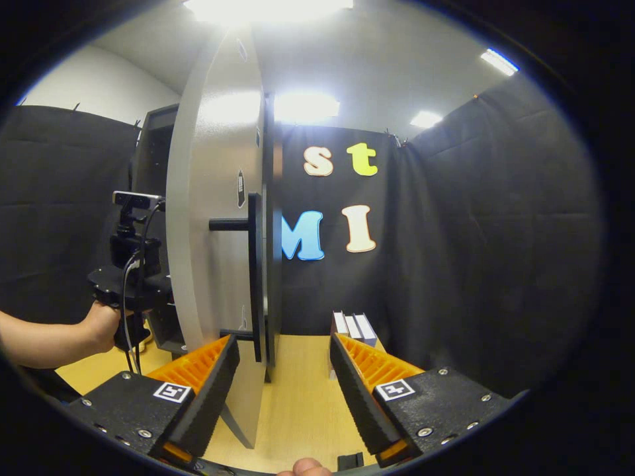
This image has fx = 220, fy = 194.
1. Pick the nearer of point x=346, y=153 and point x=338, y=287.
Point x=338, y=287
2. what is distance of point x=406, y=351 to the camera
86.2 cm
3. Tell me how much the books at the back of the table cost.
I can't tell the price of the books from a photo.
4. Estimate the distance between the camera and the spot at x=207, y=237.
13.7 cm
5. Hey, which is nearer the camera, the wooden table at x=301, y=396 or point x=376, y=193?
The wooden table at x=301, y=396
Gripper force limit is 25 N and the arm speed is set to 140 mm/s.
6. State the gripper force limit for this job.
25 N
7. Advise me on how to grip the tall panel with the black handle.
Close the jaws around the upright bar of the black handle and pull gently, keeping clear of the person's hand.
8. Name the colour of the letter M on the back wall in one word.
Blue
